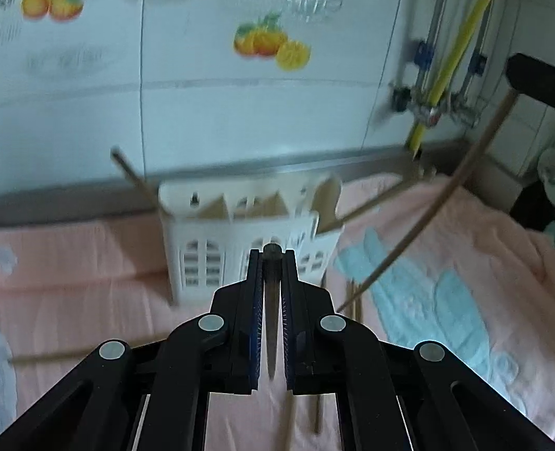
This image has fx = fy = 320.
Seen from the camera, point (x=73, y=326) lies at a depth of 11.9 inches.
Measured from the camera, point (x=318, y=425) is 10.9 inches away.
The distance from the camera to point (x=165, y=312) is 13.9 inches.
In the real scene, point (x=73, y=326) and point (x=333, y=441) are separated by 12.0 inches, point to point.
